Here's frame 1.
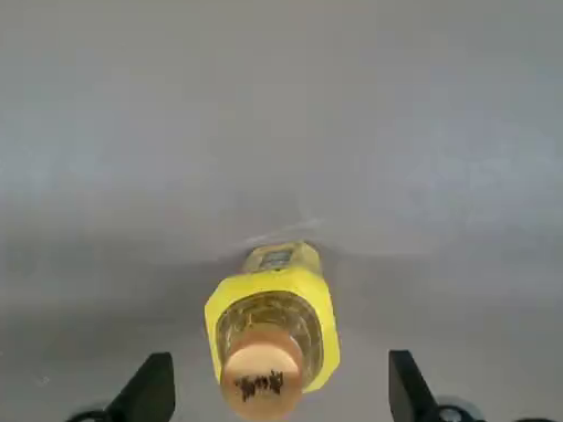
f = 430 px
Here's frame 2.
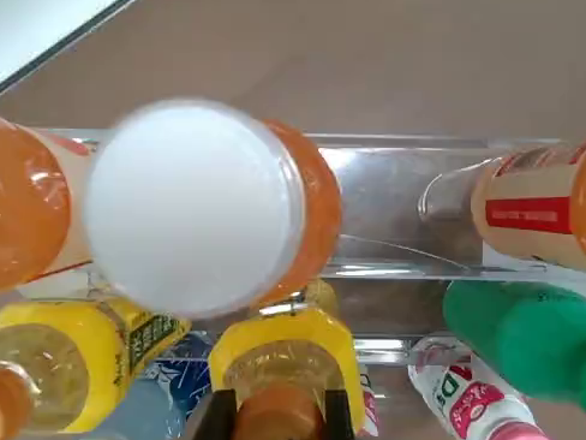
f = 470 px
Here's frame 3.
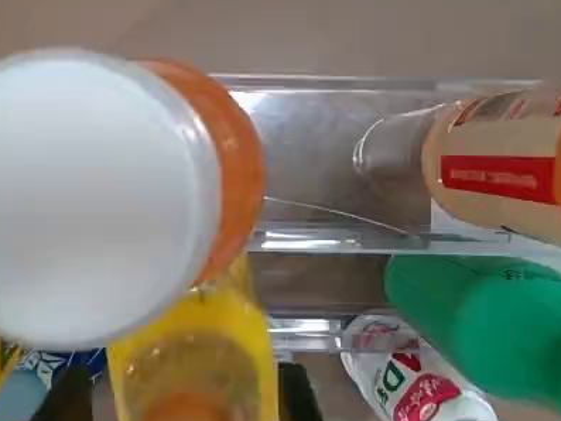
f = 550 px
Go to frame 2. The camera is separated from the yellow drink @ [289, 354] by 6.6 inches.
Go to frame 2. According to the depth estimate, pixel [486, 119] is 18.0 inches from the camera.
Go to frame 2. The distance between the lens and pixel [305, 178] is 5.0 inches.
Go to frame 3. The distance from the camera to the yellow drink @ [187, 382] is 5.6 inches.
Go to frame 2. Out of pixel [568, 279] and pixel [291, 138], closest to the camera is pixel [291, 138].
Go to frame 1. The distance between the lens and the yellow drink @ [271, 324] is 6.3 inches.
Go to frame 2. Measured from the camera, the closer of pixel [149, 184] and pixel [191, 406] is pixel [149, 184].
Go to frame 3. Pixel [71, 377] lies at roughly 5.3 inches from the camera.
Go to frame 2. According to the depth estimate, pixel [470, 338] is 12.2 inches from the camera.
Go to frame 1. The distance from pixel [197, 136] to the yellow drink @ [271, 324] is 9.5 inches.
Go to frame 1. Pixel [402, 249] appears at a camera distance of 14.2 inches.
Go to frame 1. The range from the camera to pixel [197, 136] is 14.4 inches.
